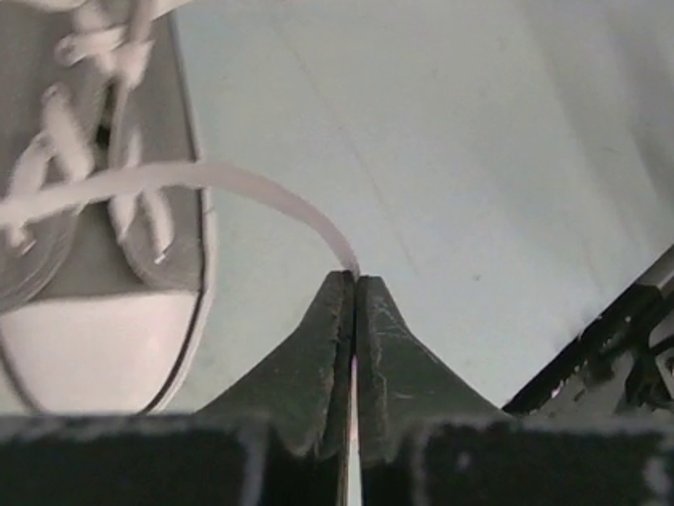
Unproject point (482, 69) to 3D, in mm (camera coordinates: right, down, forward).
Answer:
(77, -97, 358)

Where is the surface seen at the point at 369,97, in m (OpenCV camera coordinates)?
(0.016, -0.076, 0.332)

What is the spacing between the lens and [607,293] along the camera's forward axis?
0.409 meters

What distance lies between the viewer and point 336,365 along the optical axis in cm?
9.6

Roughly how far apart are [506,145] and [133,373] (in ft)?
0.735

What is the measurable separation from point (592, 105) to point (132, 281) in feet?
0.923

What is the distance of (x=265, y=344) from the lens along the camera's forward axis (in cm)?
32.2

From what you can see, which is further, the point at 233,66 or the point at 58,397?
the point at 233,66

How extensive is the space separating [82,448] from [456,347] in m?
0.343

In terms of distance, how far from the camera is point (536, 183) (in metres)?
0.380

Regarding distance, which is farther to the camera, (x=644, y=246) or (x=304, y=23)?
(x=644, y=246)

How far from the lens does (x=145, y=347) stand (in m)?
0.257

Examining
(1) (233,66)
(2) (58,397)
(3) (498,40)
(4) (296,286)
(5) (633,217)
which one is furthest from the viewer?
(5) (633,217)

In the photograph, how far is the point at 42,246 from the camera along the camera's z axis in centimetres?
23.3

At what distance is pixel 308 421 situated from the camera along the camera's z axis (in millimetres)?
76

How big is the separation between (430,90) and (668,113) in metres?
0.176

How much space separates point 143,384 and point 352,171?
138mm

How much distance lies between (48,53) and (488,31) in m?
0.228

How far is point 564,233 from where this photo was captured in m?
0.391

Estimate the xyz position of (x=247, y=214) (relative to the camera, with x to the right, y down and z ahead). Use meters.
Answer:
(-0.040, -0.018, 0.313)

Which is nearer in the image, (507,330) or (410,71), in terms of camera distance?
(410,71)

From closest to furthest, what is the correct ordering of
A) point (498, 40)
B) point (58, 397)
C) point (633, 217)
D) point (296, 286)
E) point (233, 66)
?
point (58, 397), point (233, 66), point (296, 286), point (498, 40), point (633, 217)

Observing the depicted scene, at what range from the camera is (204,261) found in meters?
0.275
